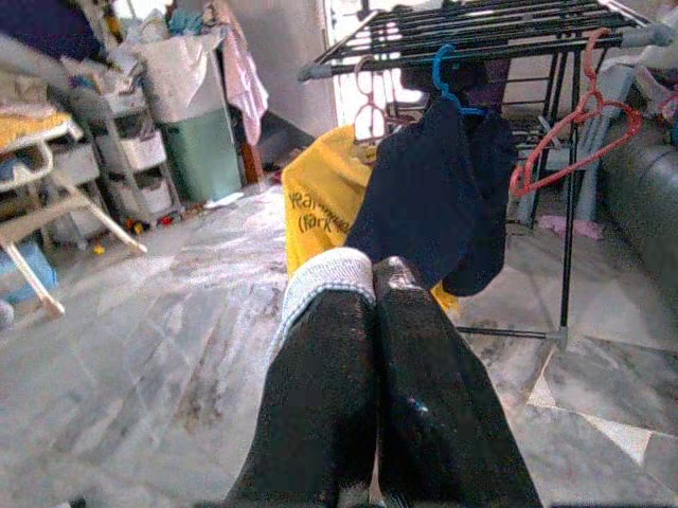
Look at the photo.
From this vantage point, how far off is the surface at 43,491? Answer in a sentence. It's about 99.0 cm away.
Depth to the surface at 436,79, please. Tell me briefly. Around 65.4 cm.
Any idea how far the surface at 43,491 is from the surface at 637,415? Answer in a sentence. It comes to 138.3 cm.
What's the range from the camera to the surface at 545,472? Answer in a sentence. I'd say 88.4 cm.
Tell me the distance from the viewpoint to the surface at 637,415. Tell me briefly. Around 96.8 cm.
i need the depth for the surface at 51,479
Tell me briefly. Around 101.1 cm.
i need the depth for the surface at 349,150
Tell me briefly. 70.7 cm from the camera.
